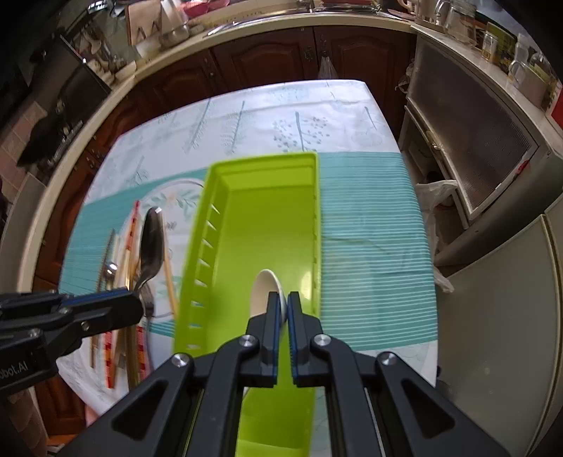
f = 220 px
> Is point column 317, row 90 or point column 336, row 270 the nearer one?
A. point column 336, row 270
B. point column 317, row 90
A
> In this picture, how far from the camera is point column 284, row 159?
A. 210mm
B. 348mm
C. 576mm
A
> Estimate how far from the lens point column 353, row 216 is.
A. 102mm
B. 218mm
B
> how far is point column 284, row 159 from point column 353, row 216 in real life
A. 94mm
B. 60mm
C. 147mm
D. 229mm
A
